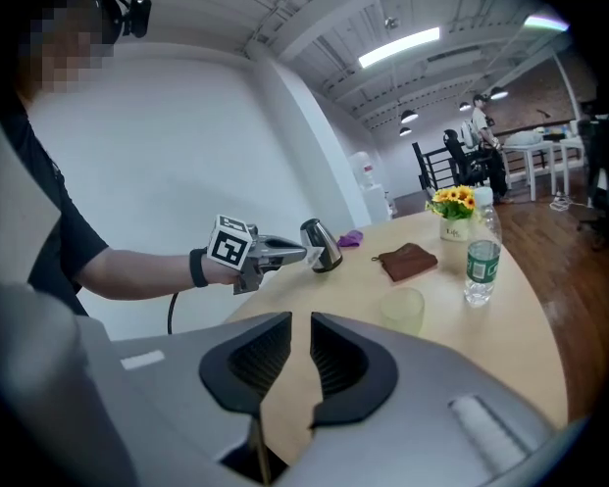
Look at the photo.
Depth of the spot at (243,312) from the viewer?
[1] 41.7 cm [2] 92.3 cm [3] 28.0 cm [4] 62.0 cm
4
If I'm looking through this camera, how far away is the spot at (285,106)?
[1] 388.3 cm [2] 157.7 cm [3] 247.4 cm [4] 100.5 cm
4
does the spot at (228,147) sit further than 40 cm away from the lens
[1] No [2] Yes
2
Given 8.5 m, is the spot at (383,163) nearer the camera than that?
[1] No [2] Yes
2
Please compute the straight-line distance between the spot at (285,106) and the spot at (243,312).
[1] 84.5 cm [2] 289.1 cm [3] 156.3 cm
3
